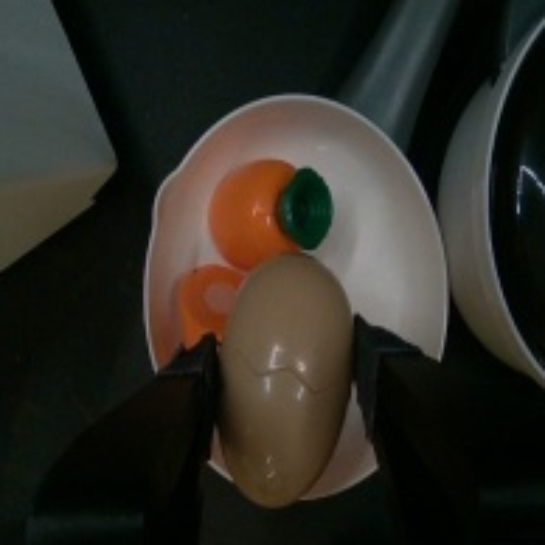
What is the Euclidean distance between the white bowl at (x=394, y=257) and the spot at pixel (x=125, y=377)? Answer in centimeters. If something is missing from the image, reply 'missing'. Answer: 12.4 cm
